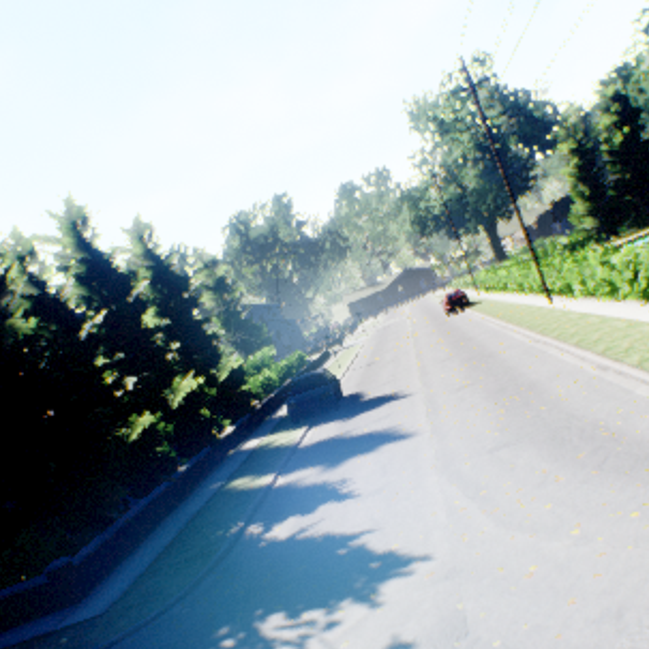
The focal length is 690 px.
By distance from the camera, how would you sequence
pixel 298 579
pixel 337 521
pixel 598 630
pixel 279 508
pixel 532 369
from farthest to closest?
pixel 532 369 > pixel 279 508 > pixel 337 521 > pixel 298 579 > pixel 598 630

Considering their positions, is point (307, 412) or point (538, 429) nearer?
point (538, 429)

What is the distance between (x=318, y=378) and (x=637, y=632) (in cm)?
2229

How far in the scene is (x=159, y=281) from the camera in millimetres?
31386

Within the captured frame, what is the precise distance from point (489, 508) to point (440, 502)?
4.27 ft

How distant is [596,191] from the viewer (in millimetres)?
62807

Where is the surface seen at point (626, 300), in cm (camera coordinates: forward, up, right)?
(2407, 66, 1056)

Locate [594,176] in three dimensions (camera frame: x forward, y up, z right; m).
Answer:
(63.53, 12.89, 24.42)

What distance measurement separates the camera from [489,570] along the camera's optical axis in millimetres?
7899

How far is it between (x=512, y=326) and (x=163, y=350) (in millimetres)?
14850

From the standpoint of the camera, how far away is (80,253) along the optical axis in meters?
25.0

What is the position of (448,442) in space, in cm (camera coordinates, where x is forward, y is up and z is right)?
(1482, -267, 272)

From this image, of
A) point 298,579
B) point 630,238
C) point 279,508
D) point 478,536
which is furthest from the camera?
point 630,238

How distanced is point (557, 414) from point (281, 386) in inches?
1069

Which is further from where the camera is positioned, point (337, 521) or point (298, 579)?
point (337, 521)

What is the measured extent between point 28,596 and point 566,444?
11113mm

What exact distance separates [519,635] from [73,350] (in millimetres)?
16836

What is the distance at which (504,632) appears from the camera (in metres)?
6.46

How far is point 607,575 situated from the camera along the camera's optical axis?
677cm

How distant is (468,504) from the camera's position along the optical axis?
1042 centimetres

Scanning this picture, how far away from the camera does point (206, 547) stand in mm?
13791

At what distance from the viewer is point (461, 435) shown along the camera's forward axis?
588 inches
